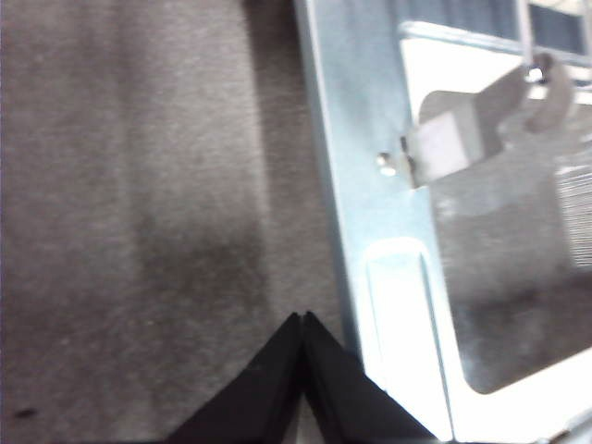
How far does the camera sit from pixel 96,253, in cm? 11.9
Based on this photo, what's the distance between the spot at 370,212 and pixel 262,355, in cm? 4.5
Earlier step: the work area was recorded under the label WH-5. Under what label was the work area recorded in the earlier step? The work area was recorded under the label WH-5.
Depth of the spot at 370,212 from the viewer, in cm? 11.1
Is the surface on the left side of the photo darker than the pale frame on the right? Yes, it is darker.
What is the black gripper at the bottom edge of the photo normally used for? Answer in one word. Grasping
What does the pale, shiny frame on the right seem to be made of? It seems to be made of metal.
